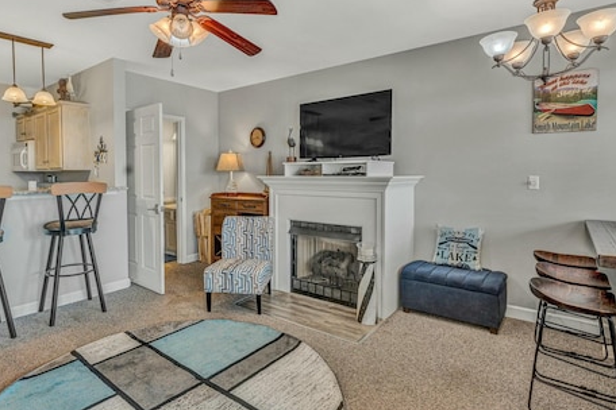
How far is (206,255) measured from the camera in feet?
16.5

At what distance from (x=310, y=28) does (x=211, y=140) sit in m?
2.76

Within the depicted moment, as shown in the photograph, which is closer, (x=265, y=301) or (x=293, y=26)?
(x=293, y=26)

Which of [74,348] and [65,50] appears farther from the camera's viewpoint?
[65,50]

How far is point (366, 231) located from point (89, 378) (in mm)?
2454

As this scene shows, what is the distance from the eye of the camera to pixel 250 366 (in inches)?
94.5

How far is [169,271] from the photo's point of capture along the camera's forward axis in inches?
182

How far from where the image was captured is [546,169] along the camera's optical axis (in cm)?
322

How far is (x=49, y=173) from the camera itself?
509cm

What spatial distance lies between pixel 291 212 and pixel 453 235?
1.64 metres

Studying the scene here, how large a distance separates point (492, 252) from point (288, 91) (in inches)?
118

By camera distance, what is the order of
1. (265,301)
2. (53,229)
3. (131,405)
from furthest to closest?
1. (265,301)
2. (53,229)
3. (131,405)

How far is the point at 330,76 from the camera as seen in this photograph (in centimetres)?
428

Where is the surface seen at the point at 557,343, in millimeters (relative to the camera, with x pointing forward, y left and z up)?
(2997, -1902, -1065)

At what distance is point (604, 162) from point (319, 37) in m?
2.55

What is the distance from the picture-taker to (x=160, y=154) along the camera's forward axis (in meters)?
3.72

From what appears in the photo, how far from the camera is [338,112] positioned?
4134 millimetres

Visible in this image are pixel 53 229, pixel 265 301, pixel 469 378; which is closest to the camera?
pixel 469 378

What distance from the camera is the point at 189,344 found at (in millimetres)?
2639

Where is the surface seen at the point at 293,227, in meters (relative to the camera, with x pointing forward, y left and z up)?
(3.95, 0.18, -0.24)

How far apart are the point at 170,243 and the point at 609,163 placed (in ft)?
17.4

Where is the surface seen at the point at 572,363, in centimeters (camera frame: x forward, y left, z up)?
(255, -171, -103)

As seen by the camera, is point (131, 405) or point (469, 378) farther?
point (469, 378)
